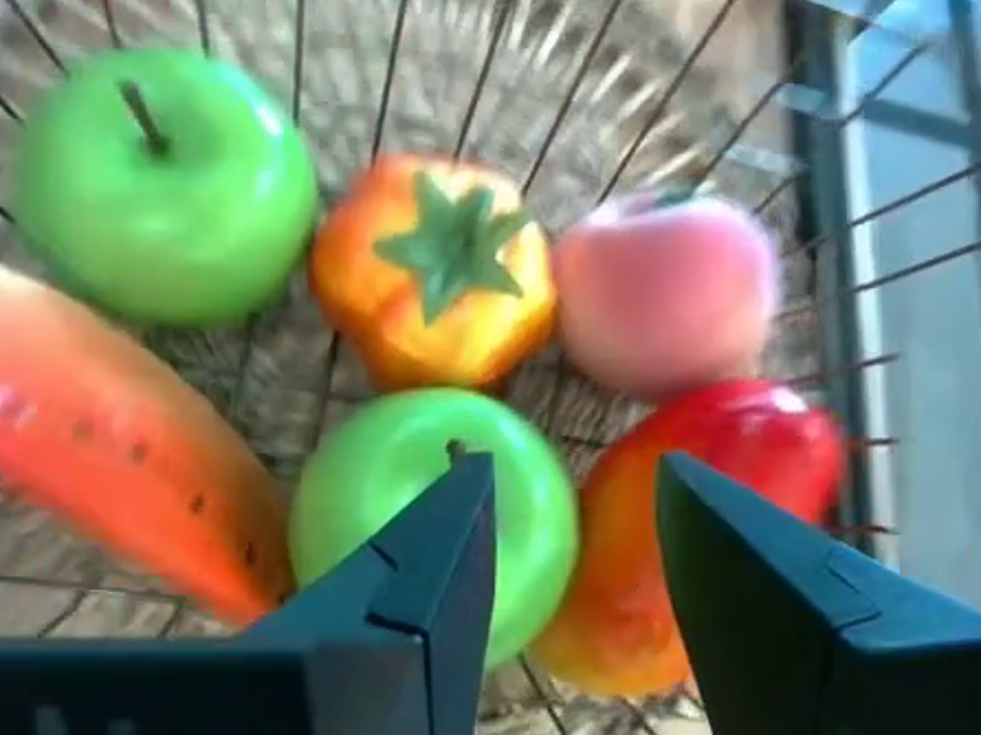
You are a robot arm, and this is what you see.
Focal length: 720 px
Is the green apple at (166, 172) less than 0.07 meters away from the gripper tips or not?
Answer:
No
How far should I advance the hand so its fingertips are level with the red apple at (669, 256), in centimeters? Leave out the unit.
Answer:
11.2
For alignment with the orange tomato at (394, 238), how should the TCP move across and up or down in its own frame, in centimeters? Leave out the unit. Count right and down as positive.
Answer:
(-4.5, -2.2)
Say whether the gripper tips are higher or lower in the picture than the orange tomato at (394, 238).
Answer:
Lower
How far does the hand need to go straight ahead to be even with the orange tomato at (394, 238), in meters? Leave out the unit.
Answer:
0.104
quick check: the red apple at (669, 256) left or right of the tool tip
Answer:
right
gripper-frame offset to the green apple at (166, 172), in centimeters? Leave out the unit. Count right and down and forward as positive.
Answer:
(-10.3, -4.0, 9.8)
